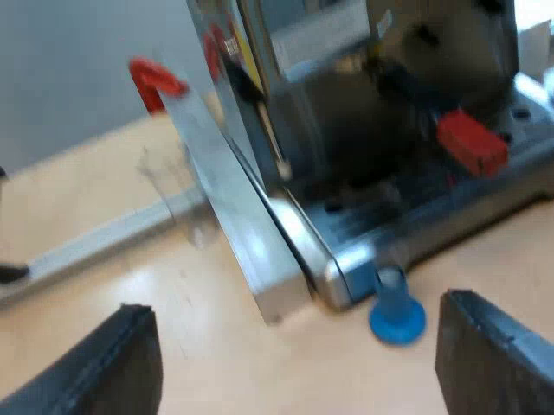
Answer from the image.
From the lens, the blue tamper @ (396, 311) is about 44.7 centimetres away.
Point (338, 20) lies at roughly 34.9 centimetres from the camera.
Going straight from point (97, 182) to the blue tamper @ (396, 311) covers 49.4 centimetres.
The camera sees point (159, 121) at a depth of 83.4 centimetres.
Point (441, 229) lies at roughly 48.7 centimetres from the camera.
The distance from the camera to point (38, 92) is 129.7 centimetres.
